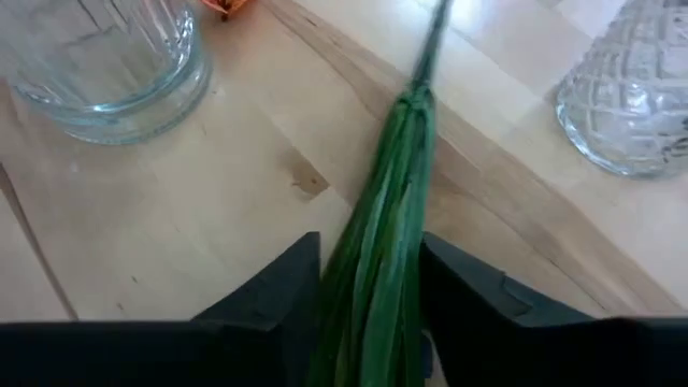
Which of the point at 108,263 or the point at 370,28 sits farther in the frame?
the point at 370,28

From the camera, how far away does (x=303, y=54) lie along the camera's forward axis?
149 millimetres

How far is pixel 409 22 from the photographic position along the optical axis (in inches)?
6.21

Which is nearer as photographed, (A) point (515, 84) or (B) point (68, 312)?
(B) point (68, 312)

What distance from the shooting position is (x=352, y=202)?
0.122 m

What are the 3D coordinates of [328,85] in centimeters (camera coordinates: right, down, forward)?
(-0.5, -4.3, 14.2)

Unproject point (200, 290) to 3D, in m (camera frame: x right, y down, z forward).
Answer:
(-0.044, 0.032, 0.109)

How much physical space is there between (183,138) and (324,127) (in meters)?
0.053

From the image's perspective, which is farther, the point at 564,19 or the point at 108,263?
the point at 564,19

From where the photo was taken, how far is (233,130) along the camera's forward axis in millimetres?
133

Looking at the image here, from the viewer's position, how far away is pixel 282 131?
0.133 metres

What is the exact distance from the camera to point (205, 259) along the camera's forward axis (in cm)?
11.3

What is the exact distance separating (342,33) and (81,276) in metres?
0.135

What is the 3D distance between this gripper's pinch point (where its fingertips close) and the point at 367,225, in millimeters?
8

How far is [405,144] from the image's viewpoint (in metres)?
0.124

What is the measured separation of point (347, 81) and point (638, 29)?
0.309 feet

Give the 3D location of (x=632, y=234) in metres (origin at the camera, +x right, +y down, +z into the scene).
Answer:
(0.101, 0.016, 0.120)

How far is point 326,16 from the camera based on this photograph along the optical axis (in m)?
0.158

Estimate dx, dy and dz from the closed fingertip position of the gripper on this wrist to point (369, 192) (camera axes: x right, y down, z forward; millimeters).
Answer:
(-1, -18, 10)

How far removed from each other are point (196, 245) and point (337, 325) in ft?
0.174

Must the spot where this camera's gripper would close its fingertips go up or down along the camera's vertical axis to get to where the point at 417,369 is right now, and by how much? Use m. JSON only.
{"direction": "down", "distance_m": 0.030}

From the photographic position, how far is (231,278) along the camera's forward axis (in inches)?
4.36

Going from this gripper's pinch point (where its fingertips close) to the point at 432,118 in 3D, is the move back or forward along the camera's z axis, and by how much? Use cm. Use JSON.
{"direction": "forward", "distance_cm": 2.5}

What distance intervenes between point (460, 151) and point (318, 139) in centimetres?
5.4

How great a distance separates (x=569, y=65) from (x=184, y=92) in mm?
160
